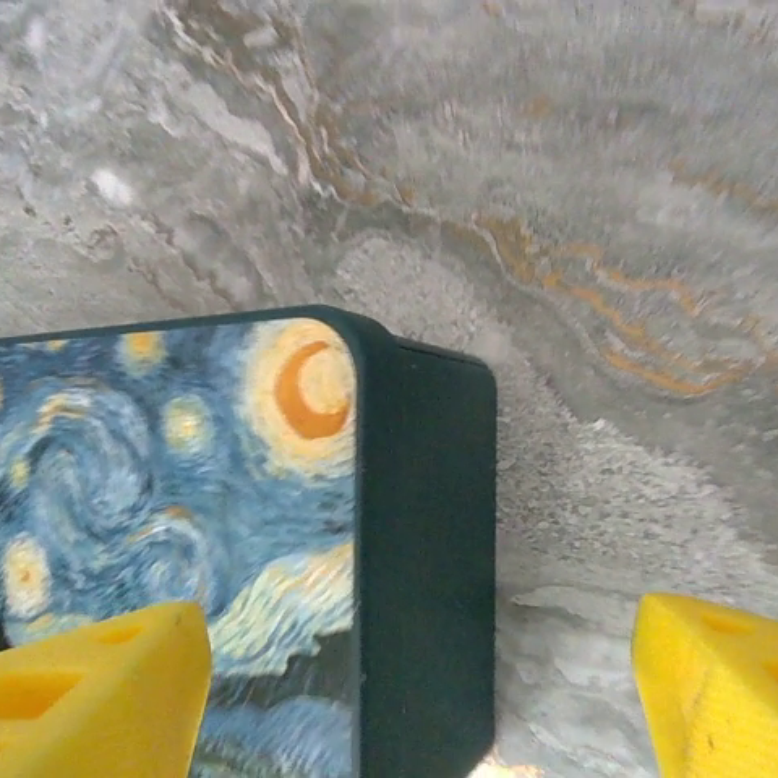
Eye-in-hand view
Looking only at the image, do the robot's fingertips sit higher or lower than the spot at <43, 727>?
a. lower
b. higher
b
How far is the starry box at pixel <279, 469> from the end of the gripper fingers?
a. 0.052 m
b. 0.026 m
a
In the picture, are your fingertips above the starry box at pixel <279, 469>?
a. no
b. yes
a
